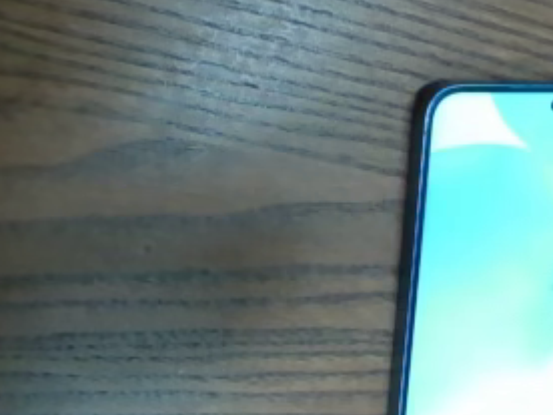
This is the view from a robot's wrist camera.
Could you check which is nearer to the camera, the spot at (x=267, y=405) or the spot at (x=15, y=87)? Answer in a sentence.
The nearer one is the spot at (x=15, y=87).

camera to the spot at (x=381, y=343) distance pls
Report lengths in millimeters. Tell me briefly.
Looks like 195mm.

Depth of the spot at (x=153, y=343) from the viewer (millimeters)? Tell me briefly.
178mm or so.

Is the spot at (x=477, y=43) at less than 78mm from the camera? True or false?
false

